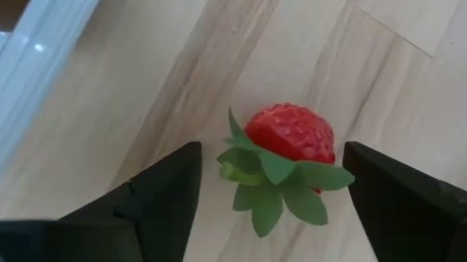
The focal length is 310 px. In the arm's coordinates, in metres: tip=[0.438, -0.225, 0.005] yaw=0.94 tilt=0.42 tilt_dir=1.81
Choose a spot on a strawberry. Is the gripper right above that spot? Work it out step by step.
Strawberry: pixel (279, 148)
Where the gripper would land: (275, 158)
Gap right in the image: about -0.004 m
Gap up in the image: about 0.006 m
Image right, in the arm's axes = (cos(yaw), sin(yaw)) = (cos(0.94), sin(0.94)) = (0.590, 0.808)
Image up, in the arm's axes = (-sin(yaw), cos(yaw)) = (-0.808, 0.590)
Move = gap right * image right + gap up * image up = -0.004 * (0.590, 0.808) + 0.006 * (-0.808, 0.590) = (-0.007, 0.000) m
Goal = tip + move = (0.438, -0.225) + (-0.007, 0.000) = (0.431, -0.225) m
Length of the move = sqrt((-0.007)^2 + 0.000^2) = 0.007 m
Lined up (within 0.02 m)? 0.007 < 0.02, so yes
